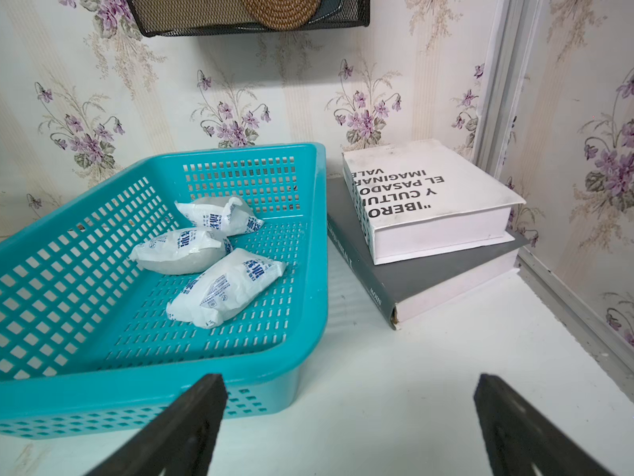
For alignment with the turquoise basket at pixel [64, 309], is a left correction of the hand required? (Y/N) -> Y
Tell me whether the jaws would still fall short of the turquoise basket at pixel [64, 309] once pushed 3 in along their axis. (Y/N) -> Y
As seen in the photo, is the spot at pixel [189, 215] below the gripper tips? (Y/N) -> N
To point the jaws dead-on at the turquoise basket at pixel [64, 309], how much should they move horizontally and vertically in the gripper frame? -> left 9.9 in and down 2.8 in
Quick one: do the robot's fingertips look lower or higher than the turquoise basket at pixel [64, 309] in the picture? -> lower
